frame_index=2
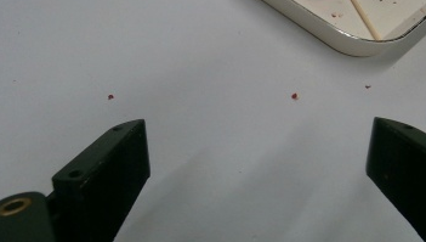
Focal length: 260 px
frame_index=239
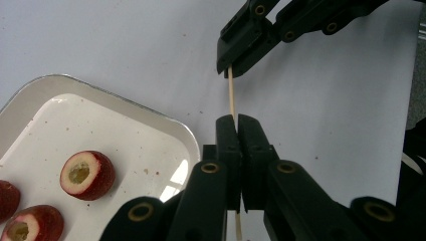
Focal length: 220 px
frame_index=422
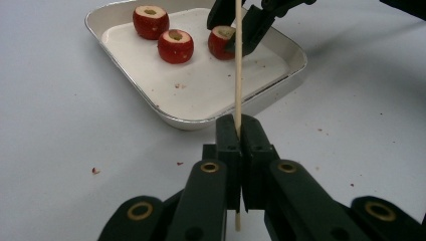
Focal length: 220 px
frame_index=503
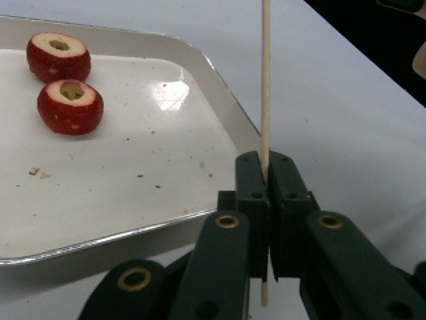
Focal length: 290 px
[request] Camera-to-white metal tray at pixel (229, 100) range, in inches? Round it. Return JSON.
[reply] {"answer_in": 8}
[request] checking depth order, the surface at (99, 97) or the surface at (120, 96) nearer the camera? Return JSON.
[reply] {"answer": "surface at (99, 97)"}
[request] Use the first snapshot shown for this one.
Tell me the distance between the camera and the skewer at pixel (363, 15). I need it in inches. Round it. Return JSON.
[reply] {"answer_in": 7}
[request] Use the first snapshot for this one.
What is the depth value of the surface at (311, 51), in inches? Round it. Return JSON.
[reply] {"answer_in": 6}
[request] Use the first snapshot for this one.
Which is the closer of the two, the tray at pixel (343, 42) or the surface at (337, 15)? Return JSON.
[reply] {"answer": "tray at pixel (343, 42)"}
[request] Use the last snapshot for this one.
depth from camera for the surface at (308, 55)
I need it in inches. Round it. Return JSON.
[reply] {"answer_in": 14}
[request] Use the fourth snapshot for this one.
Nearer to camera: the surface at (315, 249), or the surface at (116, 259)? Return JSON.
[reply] {"answer": "surface at (315, 249)"}
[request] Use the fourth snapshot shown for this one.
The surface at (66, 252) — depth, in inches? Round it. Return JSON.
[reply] {"answer_in": 4}
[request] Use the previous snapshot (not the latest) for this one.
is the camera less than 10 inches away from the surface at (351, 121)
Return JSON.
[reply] {"answer": true}
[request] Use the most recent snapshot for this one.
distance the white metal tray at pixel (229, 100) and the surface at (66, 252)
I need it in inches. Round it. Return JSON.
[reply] {"answer_in": 5}
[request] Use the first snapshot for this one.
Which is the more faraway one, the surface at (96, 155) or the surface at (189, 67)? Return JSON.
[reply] {"answer": "surface at (189, 67)"}
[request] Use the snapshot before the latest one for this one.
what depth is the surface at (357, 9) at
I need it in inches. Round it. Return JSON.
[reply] {"answer_in": 13}
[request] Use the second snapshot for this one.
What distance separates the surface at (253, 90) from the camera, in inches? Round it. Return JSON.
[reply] {"answer_in": 7}
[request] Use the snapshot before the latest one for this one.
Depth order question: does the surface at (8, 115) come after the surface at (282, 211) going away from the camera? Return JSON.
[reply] {"answer": true}
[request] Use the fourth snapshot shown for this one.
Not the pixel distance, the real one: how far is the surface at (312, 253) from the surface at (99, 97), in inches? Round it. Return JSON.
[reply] {"answer_in": 5}
